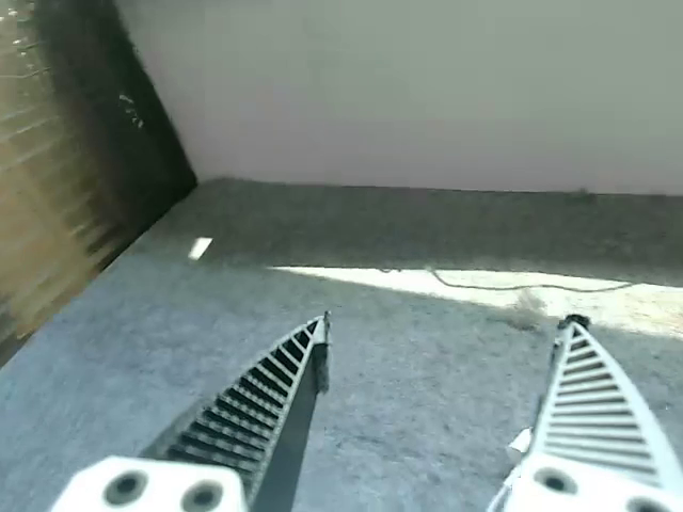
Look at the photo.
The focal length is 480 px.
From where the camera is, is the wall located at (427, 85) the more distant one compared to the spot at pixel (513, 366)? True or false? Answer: true
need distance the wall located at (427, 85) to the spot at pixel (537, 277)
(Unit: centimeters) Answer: 20.0 cm
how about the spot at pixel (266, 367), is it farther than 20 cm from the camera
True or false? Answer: false
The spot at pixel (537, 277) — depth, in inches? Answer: 15.0 in
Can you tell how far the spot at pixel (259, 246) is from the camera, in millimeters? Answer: 497 mm
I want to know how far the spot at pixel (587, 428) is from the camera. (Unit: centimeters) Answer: 8.5 cm
